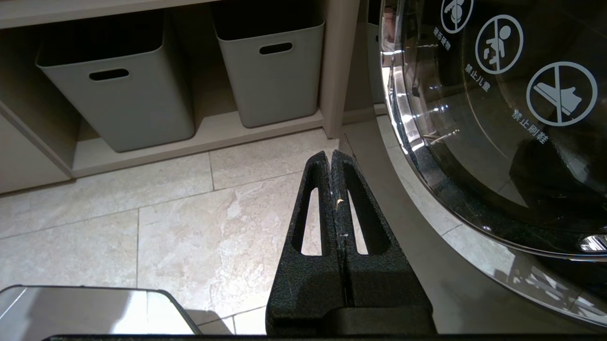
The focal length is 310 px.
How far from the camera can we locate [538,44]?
0.834 ft

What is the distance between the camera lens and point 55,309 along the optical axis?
0.420 m

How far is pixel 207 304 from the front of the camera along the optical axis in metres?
0.664

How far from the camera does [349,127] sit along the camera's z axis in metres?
0.713

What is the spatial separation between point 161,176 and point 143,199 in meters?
0.077

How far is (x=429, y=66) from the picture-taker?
36.6 centimetres

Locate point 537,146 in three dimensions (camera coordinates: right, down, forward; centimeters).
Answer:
(21.0, -2.1, 27.4)

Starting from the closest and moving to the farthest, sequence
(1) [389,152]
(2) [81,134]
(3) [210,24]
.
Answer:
(1) [389,152], (2) [81,134], (3) [210,24]

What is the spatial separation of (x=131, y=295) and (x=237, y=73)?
1.686 feet

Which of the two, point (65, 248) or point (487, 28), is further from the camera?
point (65, 248)

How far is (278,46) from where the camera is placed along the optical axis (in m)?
0.709

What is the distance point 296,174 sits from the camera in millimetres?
865

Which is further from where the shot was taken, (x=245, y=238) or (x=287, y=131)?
(x=287, y=131)

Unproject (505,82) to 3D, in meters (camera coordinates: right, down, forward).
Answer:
(0.192, -0.084, 0.291)

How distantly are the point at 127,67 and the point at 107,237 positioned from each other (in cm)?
40.7

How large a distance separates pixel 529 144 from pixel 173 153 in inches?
32.40

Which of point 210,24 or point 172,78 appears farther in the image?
point 210,24

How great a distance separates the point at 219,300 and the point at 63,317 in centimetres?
30.2

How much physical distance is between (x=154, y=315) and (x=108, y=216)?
0.464m

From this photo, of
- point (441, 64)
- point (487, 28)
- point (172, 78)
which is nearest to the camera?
point (487, 28)

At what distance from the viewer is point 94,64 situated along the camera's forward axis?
0.629 metres

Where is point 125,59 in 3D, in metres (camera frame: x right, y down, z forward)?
(-0.369, -0.231, 0.639)

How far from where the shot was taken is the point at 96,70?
637 mm
